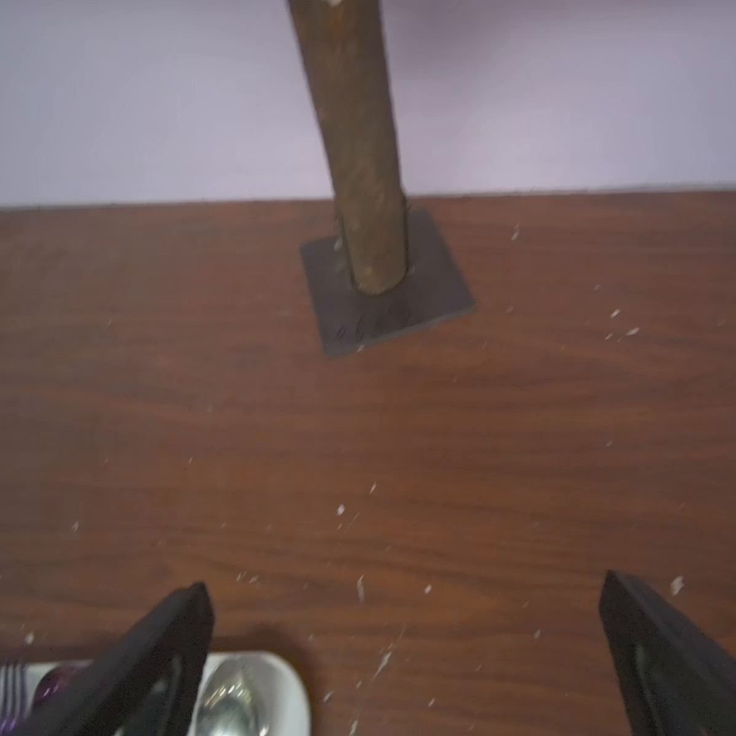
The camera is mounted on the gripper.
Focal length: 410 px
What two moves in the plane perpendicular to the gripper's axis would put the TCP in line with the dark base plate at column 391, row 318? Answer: 1 mm right, 38 mm down
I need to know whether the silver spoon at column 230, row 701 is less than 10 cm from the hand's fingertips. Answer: nope
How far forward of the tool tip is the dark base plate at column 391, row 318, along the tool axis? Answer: 285 mm
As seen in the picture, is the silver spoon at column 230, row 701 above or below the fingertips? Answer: below
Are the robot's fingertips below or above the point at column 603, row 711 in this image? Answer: above
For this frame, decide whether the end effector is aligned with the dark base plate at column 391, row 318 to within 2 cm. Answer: nope
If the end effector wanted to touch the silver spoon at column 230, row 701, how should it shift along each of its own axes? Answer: 96 mm left, 190 mm down, 76 mm forward
